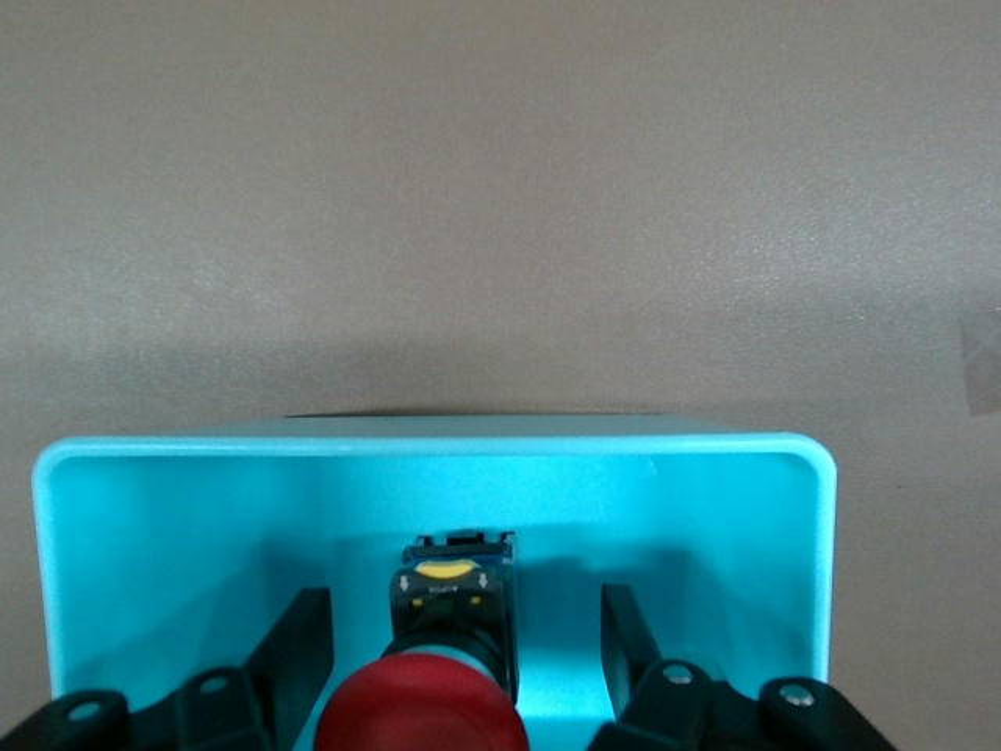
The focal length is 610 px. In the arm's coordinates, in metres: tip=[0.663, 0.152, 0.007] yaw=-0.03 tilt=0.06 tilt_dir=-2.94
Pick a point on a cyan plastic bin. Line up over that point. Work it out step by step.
Cyan plastic bin: pixel (125, 517)
Where the gripper would land: (473, 587)
Offset right in the image ≈ -0.064 m
Offset up in the image ≈ 0.040 m
Image right, in the arm's axes = (cos(yaw), sin(yaw)) = (cos(-0.03), sin(-0.03)) = (1.000, -0.030)
Image up, in the arm's axes = (-sin(yaw), cos(yaw)) = (0.030, 1.000)
Move = offset right · image right + offset up · image up = -0.064 · (1.000, -0.030) + 0.040 · (0.030, 1.000) = (-0.063, 0.042) m
Target = tip + move = (0.663, 0.152) + (-0.063, 0.042) = (0.600, 0.194) m
Distance to move = √((-0.063)² + 0.042²) = 0.076 m
Already lined up (within 0.02 m)? 0.076 ≥ 0.02, so no
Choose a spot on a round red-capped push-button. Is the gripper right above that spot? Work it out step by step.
Round red-capped push-button: pixel (418, 707)
Where the gripper would land: (473, 587)
Offset right in the image ≈ 0.001 m
Offset up in the image ≈ 0.015 m (as if seen from straight overhead; perspective puts the point's pixel below the landing spot)
Image right, in the arm's axes = (cos(yaw), sin(yaw)) = (cos(-0.03), sin(-0.03)) = (1.000, -0.030)
Image up, in the arm's axes = (-sin(yaw), cos(yaw)) = (0.030, 1.000)
Move = offset right · image right + offset up · image up = 0.001 · (1.000, -0.030) + 0.015 · (0.030, 1.000) = (0.001, 0.015) m
Target = tip + move = (0.663, 0.152) + (0.001, 0.015) = (0.664, 0.167) m
Distance to move = √(0.001² + 0.015²) = 0.015 m
Lined up (within 0.02 m)? 0.015 < 0.02, so yes
